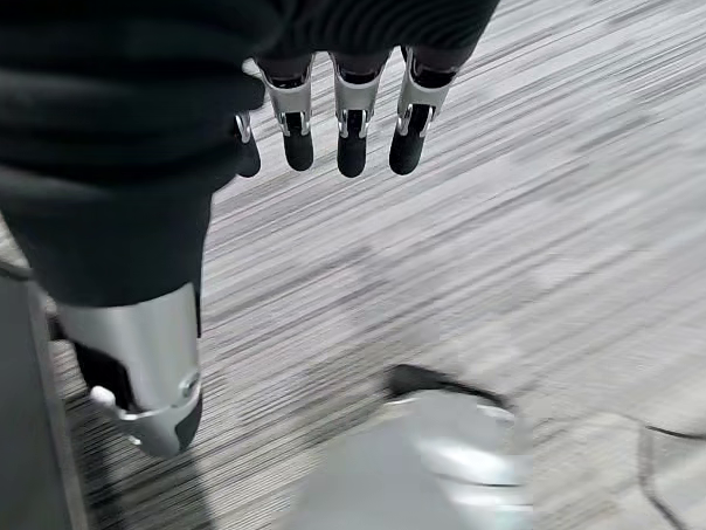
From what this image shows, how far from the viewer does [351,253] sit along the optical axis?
2.171ft

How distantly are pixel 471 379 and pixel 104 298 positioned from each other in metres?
0.585

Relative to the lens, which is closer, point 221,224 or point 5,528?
point 5,528

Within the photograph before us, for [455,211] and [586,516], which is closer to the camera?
[586,516]

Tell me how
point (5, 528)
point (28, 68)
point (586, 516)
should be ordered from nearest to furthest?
point (28, 68) < point (5, 528) < point (586, 516)

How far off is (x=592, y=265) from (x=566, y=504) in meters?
0.366

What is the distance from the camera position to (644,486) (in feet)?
1.707

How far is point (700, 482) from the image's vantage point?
52.5 cm

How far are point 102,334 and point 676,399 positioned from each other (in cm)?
74.6

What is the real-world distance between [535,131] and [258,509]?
0.814 meters

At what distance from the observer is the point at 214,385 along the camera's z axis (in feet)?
1.948

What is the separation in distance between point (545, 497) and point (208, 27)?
0.650 meters

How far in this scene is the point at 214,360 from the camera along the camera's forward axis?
1.996ft

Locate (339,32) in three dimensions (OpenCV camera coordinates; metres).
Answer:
(-0.003, -0.055, 0.091)

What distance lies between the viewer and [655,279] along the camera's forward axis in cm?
63.7

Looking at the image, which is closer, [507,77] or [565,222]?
[565,222]

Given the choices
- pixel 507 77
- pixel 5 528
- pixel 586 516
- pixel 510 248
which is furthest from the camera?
pixel 507 77

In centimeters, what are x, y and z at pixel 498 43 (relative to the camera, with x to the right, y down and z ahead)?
(30.4, -46.4, 83.2)

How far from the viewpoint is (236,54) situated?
0.066 metres

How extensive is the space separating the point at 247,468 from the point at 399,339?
31.0 centimetres

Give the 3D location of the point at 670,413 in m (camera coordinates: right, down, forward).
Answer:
(0.462, 0.218, 0.557)

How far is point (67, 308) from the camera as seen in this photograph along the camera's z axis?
0.203ft

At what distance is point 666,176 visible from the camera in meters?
0.707
